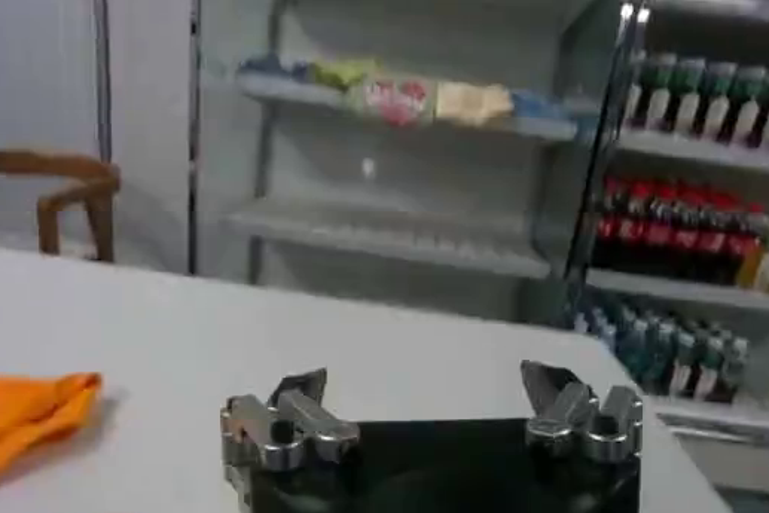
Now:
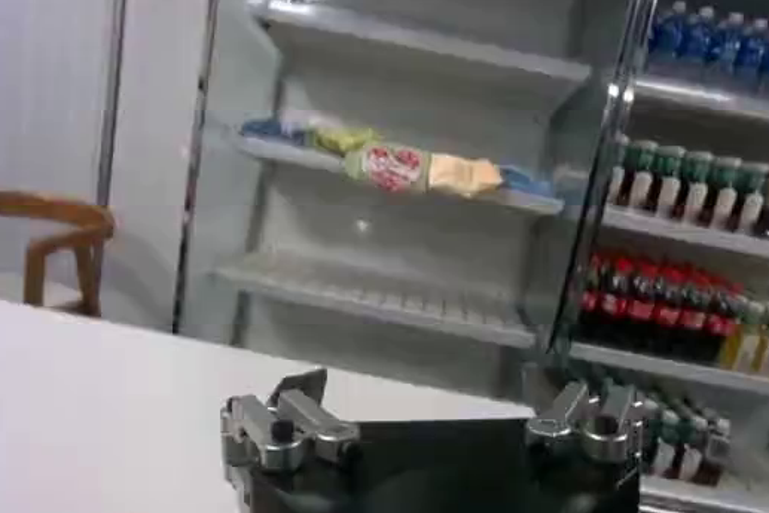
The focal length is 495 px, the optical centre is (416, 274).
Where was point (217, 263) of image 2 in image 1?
[228, 210]
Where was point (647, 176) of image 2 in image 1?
[665, 93]
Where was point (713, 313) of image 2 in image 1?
[732, 234]
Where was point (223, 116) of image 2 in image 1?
[220, 56]
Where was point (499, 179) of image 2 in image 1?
[509, 105]
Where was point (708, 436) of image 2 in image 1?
[724, 356]
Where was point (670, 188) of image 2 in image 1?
[689, 105]
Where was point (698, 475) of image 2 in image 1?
[713, 394]
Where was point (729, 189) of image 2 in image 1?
[752, 103]
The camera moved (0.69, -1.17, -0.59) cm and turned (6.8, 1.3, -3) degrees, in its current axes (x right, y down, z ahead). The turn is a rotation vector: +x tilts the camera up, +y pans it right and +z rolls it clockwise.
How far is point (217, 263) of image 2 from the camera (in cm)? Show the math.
In image 1: (228, 210)
Lens distortion: small
With the camera's turn undone = (228, 210) rotated by (-6.8, -1.3, 3) degrees = (219, 259)
Disparity in y = 259 - 263 = -4 px, too small to triangulate
Depth ≈ 140.7 cm
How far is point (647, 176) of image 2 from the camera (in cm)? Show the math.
In image 1: (665, 93)
Lens distortion: small
With the camera's turn undone = (665, 93) rotated by (-6.8, -1.3, 3) degrees = (650, 171)
Disparity in y = 171 - 176 = -5 px, too small to triangulate
Depth ≈ 125.3 cm
